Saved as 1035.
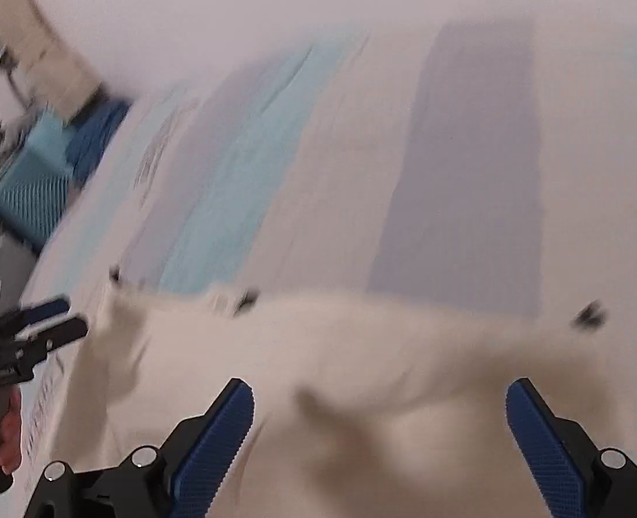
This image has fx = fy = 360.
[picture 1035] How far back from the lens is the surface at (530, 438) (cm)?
8.0 cm
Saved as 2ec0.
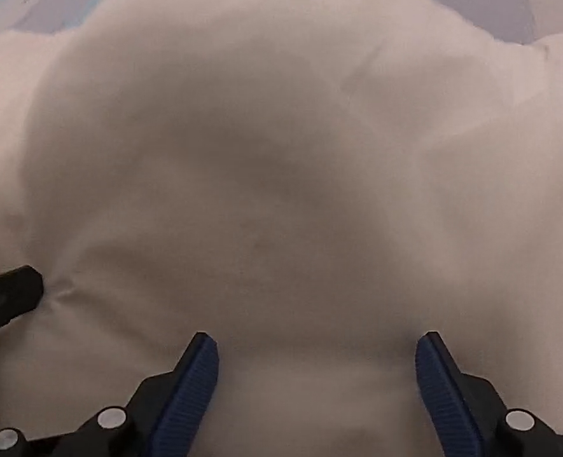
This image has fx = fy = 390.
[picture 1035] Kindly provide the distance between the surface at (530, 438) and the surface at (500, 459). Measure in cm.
9.6 cm
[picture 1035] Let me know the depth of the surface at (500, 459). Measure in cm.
15.0 cm
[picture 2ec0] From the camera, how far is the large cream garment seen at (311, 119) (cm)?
15.6 cm
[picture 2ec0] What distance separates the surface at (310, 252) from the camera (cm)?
13.8 cm
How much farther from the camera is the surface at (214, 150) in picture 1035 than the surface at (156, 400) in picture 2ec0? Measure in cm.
47.0 cm
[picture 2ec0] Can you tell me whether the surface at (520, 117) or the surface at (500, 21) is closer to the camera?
The surface at (520, 117)
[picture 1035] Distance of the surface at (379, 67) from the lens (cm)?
47.0 cm
